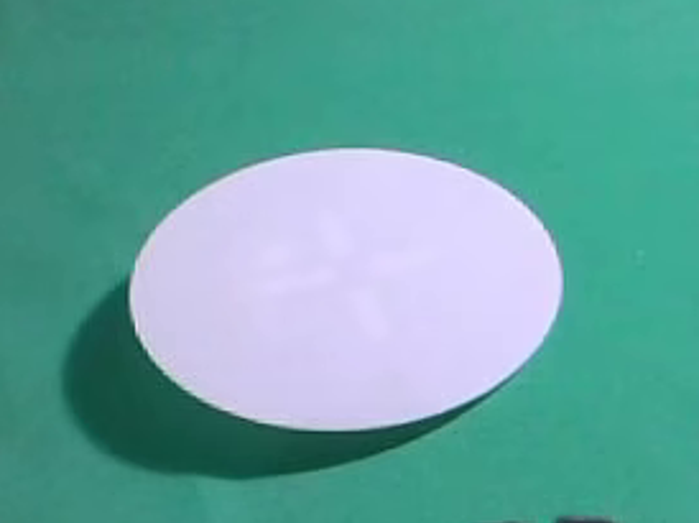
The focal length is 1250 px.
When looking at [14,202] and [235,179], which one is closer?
[235,179]

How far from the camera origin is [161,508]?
1.010 ft

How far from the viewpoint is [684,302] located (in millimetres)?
330

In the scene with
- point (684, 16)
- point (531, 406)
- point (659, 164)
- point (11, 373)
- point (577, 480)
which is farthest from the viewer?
point (684, 16)

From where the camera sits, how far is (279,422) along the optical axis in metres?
0.313

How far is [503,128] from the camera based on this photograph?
41.3 cm

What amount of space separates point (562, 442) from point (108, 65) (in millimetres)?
266

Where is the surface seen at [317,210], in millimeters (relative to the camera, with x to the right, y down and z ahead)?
(-9, -15, 377)

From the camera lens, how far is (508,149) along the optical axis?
0.403 metres

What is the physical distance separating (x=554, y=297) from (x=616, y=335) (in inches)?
0.86

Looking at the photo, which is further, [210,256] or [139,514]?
[210,256]

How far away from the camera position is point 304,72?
466 mm

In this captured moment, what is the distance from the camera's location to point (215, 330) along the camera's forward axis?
1.118ft

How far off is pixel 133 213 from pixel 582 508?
0.190 metres

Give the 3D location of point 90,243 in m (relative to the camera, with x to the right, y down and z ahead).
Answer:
(-0.078, -0.005, 0.401)

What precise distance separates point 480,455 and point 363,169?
120 millimetres

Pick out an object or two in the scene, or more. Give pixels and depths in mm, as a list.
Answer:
- flat white round plate [345, 289]: 350 mm

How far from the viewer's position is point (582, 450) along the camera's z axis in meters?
0.296
